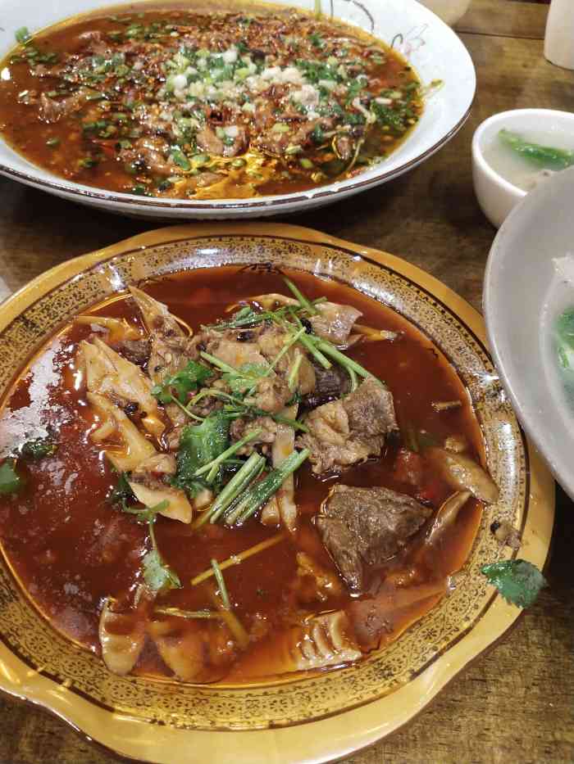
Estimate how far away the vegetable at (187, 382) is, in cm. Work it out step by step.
Edge pixels: (160, 402), (209, 365)
Physical span ≈ 2.8 cm
Span in pixels = √((209 − 160)² + (402 − 365)²) = 61 px
Focal length ≈ 680 px
Distance from the camera = focal length × physical span / span in pixels = 680 × 2.8 / 61 = 31.2 cm
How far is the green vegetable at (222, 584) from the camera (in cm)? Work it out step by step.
Edge pixels: (212, 559), (229, 610)
Physical span ≈ 2.2 cm
Span in pixels = √((229 − 212)² + (610 − 559)²) = 54 px
Distance from the camera = focal length × physical span / span in pixels = 680 × 2.2 / 54 = 27.7 cm
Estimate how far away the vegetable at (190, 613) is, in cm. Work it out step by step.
Edge pixels: (155, 611), (219, 615)
Physical span ≈ 2.6 cm
Span in pixels = √((219 − 155)² + (615 − 611)²) = 64 px
Distance from the camera = focal length × physical span / span in pixels = 680 × 2.6 / 64 = 27.6 cm
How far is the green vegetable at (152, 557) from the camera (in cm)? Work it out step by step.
Edge pixels: (144, 507), (165, 590)
Physical span ≈ 3.6 cm
Span in pixels = √((165 − 144)² + (590 − 507)²) = 86 px
Distance from the camera = focal length × physical span / span in pixels = 680 × 3.6 / 86 = 28.5 cm
